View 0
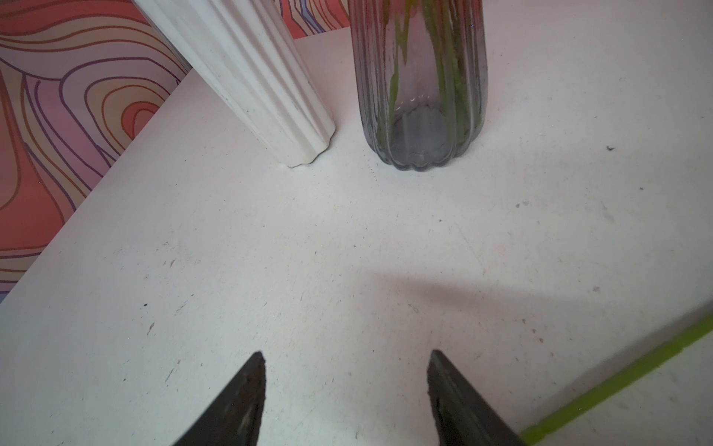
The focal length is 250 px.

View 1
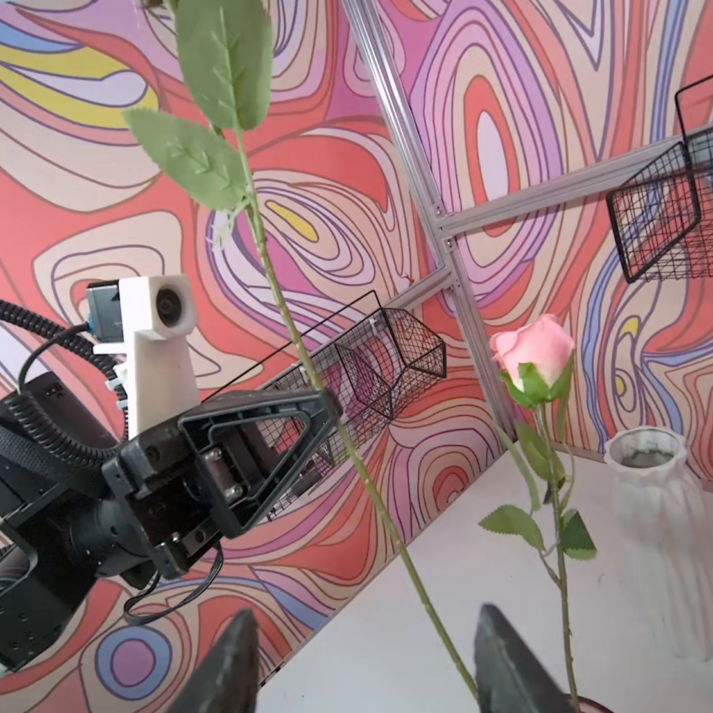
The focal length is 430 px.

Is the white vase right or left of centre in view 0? left
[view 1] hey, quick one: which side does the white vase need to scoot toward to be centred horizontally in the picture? left
